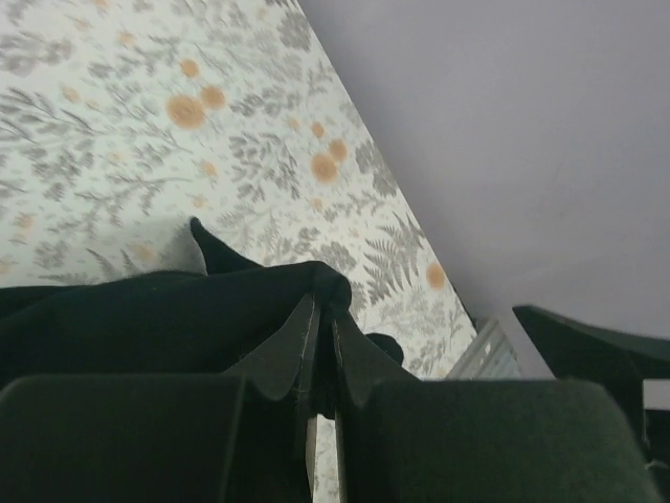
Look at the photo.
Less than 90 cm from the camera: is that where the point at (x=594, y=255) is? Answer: Yes.
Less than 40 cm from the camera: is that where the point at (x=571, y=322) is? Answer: Yes.
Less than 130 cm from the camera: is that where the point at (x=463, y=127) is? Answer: Yes.
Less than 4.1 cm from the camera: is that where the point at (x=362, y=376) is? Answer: No.
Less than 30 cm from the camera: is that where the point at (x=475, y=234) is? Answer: No.
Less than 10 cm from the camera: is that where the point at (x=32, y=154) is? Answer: No.
